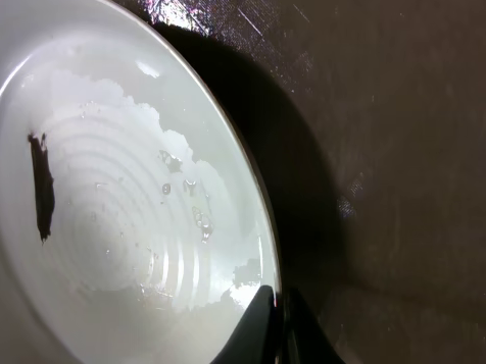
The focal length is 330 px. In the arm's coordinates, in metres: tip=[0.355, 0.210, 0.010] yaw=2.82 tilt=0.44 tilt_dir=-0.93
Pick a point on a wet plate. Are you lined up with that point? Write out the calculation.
Wet plate: at (116, 247)
Where the gripper would land: (297, 274)
Error right in the image ≈ -0.073 m
Error up in the image ≈ 0.001 m
Image right, in the arm's axes = (cos(yaw), sin(yaw)) = (cos(2.82), sin(2.82)) = (-0.949, 0.316)
Image up, in the arm's axes = (-sin(yaw), cos(yaw)) = (-0.316, -0.949)
Move = error right · image right + error up · image up = -0.073 · (-0.949, 0.316) + 0.001 · (-0.316, -0.949) = (0.069, -0.024) m
Goal = tip + move = (0.355, 0.210) + (0.069, -0.024) = (0.424, 0.186) m
Distance to move = √(0.069² + (-0.024)²) = 0.073 m
Lined up (within 0.02 m)? 0.073 ≥ 0.02, so no
